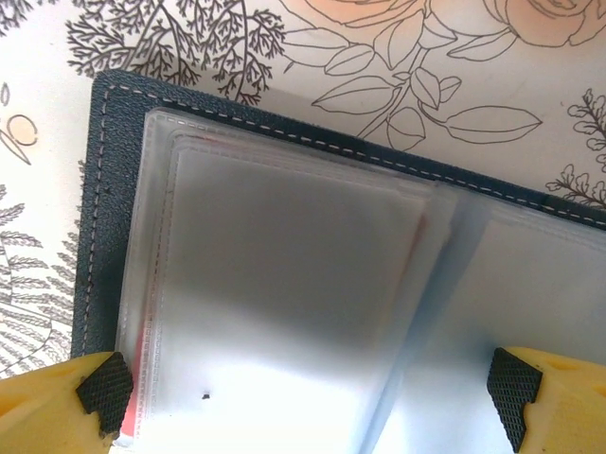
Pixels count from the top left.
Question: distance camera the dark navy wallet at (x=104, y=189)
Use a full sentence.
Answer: Along the camera's viewing axis, the dark navy wallet at (x=104, y=189) is 3.5 inches out.

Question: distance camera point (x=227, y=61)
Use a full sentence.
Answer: Along the camera's viewing axis, point (x=227, y=61) is 3.2 inches out.

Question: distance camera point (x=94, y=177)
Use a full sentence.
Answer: Along the camera's viewing axis, point (x=94, y=177) is 3.5 inches out.

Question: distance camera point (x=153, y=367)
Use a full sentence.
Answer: Along the camera's viewing axis, point (x=153, y=367) is 3.8 inches out.

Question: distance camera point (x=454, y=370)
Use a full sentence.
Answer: Along the camera's viewing axis, point (x=454, y=370) is 3.8 inches out.

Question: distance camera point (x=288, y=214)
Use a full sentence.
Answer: Along the camera's viewing axis, point (x=288, y=214) is 3.4 inches out.

